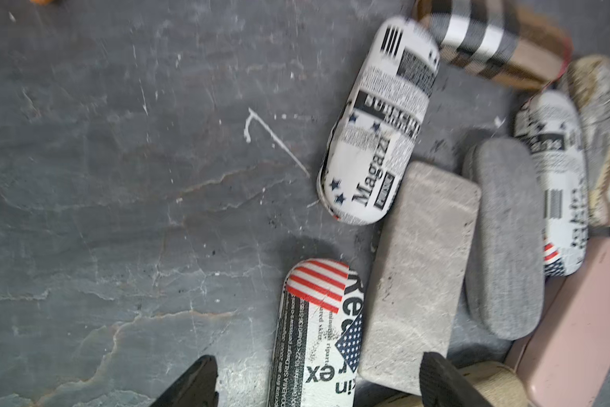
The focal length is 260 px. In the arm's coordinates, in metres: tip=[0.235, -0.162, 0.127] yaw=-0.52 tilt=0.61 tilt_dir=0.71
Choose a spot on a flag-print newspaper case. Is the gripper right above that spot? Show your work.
Flag-print newspaper case: pixel (317, 344)
Where the gripper would land: (292, 319)
Offset right in the image ≈ 0.016 m
Offset up in the image ≈ -0.015 m
Image right, in the arm's axes = (cos(yaw), sin(yaw)) = (cos(-0.52), sin(-0.52)) = (0.868, -0.497)
Image up, in the arm's axes = (-sin(yaw), cos(yaw)) = (0.497, 0.868)
Move = offset right × image right + offset up × image up = 0.016 × (0.868, -0.497) + (-0.015) × (0.497, 0.868) = (0.006, -0.021) m
Goal = tip + move = (0.235, -0.162) + (0.006, -0.021) = (0.241, -0.183) m
Distance to move = √(0.006² + (-0.021)²) = 0.022 m
Lined up (within 0.02 m)? 0.022 ≥ 0.02, so no
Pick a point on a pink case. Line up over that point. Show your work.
Pink case: pixel (560, 360)
Where the gripper would land: (292, 319)
Offset right in the image ≈ 0.230 m
Offset up in the image ≈ -0.046 m
Image right, in the arm's axes = (cos(yaw), sin(yaw)) = (cos(-0.52), sin(-0.52)) = (0.868, -0.497)
Image up, in the arm's axes = (-sin(yaw), cos(yaw)) = (0.497, 0.868)
Move = offset right × image right + offset up × image up = 0.230 × (0.868, -0.497) + (-0.046) × (0.497, 0.868) = (0.177, -0.154) m
Goal = tip + move = (0.235, -0.162) + (0.177, -0.154) = (0.412, -0.316) m
Distance to move = √(0.177² + (-0.154)²) = 0.235 m
Lined up already (within 0.02 m)? 0.235 ≥ 0.02, so no
